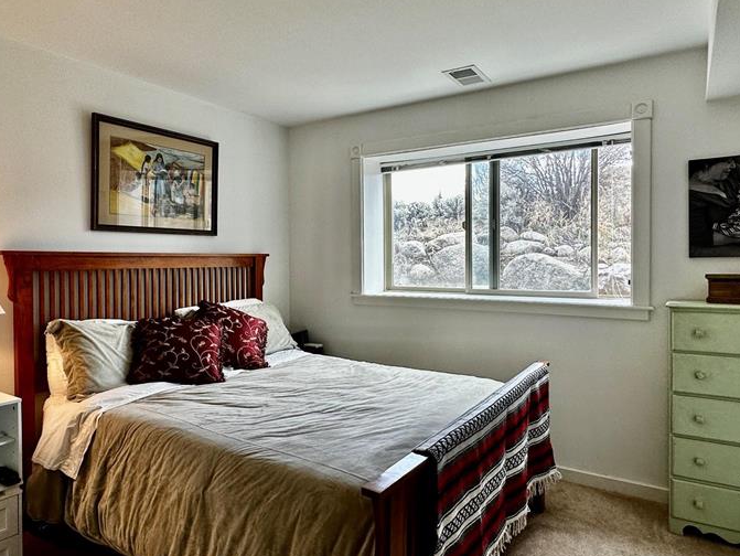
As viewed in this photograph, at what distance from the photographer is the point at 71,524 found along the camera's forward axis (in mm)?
2201

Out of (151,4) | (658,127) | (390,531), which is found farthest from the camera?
(658,127)

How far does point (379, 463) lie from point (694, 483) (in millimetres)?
1728

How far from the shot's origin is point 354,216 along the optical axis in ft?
12.5

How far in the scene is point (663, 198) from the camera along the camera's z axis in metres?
2.67

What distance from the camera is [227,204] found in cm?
364

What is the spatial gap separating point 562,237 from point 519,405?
4.97 feet

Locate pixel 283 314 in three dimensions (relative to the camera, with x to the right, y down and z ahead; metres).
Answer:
(-0.73, 0.31, 4.18)

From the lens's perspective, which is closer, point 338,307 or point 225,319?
point 225,319

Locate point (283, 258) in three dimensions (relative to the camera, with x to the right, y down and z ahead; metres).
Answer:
(-0.73, -0.17, 4.16)

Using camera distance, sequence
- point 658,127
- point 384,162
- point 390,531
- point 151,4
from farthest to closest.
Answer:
point 384,162 → point 658,127 → point 151,4 → point 390,531

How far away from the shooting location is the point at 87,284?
110 inches

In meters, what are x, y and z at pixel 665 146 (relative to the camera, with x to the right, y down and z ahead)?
(1.63, -0.73, 2.66)

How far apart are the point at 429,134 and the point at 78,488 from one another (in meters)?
2.86

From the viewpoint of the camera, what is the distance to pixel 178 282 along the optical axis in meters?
3.26

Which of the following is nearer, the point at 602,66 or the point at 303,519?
the point at 303,519

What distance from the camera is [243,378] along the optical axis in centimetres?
271

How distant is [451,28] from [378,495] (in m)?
2.08

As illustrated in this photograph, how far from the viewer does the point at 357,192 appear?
3.77 m

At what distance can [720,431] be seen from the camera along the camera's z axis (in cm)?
228

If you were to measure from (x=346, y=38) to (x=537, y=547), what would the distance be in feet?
8.61

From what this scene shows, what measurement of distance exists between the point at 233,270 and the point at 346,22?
2011 mm

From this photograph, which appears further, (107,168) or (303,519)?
(107,168)
